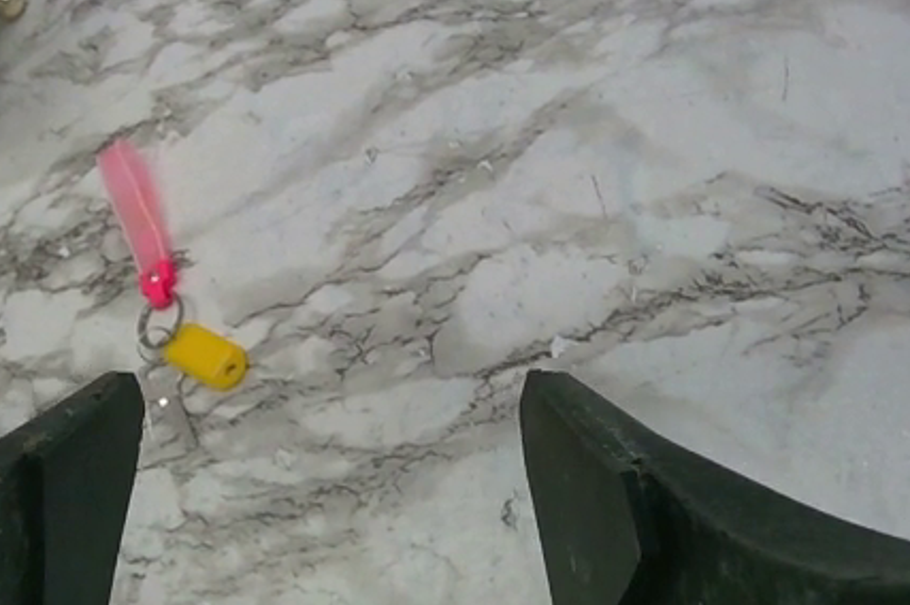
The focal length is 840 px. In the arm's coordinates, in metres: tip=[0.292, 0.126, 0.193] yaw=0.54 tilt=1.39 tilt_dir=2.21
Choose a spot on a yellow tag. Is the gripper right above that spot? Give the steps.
Yellow tag: at (201, 354)
Going straight down, the gripper lands at: (570, 551)
Error right in the image ≈ -0.156 m
Error up in the image ≈ 0.100 m
Image right, in the arm's axes = (cos(yaw), sin(yaw)) = (cos(0.54), sin(0.54)) = (0.858, 0.514)
Image up, in the arm's axes = (-sin(yaw), cos(yaw)) = (-0.514, 0.858)
Move = error right × image right + error up × image up = -0.156 × (0.858, 0.514) + 0.100 × (-0.514, 0.858) = (-0.185, 0.006) m
New position = tip + move = (0.292, 0.126) + (-0.185, 0.006) = (0.107, 0.132) m
Distance to move = √((-0.185)² + 0.006²) = 0.185 m
Lined up (within 0.02 m)? 0.185 ≥ 0.02, so no
